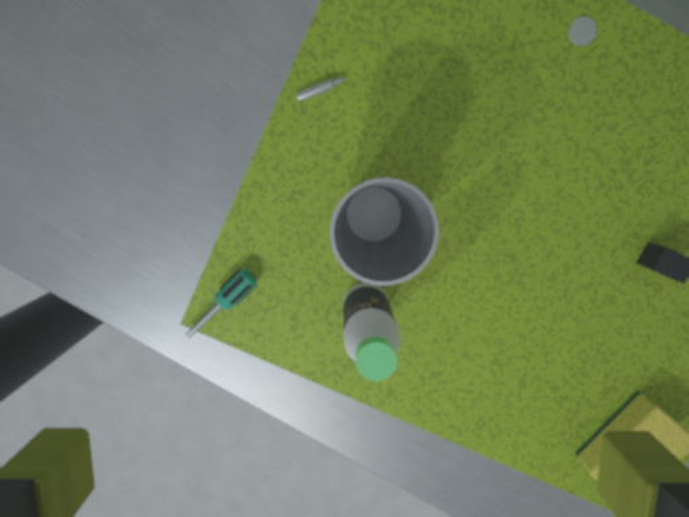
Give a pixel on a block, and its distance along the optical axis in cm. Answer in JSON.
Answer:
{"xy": [665, 261], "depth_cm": 47.8}

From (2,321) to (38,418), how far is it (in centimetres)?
107.4

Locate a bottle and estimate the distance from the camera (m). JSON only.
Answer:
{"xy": [370, 331], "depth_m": 0.396}

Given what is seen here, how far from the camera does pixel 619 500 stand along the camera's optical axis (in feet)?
0.315

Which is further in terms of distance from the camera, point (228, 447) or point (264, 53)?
point (228, 447)

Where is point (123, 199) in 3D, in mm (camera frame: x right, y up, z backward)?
(-209, 55, -487)

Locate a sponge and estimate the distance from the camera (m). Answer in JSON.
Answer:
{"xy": [635, 419], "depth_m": 0.515}

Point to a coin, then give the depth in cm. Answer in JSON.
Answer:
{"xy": [582, 31], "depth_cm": 46.0}

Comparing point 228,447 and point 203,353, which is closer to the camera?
point 203,353

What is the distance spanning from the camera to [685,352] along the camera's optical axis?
53.0cm

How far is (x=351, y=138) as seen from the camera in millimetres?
479

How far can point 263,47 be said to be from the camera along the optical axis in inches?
18.13

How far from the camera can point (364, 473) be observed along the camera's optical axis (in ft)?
5.239

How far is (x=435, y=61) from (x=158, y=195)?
0.284 m

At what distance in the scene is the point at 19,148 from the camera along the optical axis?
47.6cm

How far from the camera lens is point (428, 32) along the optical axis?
0.460m

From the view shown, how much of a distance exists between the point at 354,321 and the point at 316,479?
53.05 inches

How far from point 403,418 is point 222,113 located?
0.352m

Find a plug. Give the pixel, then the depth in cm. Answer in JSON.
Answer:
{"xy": [319, 88], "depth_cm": 46.0}

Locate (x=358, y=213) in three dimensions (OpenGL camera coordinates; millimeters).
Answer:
(13, 43, -490)

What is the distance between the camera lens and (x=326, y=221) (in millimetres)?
495

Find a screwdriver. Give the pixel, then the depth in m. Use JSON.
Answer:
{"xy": [229, 295], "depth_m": 0.487}

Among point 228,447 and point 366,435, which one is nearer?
point 366,435
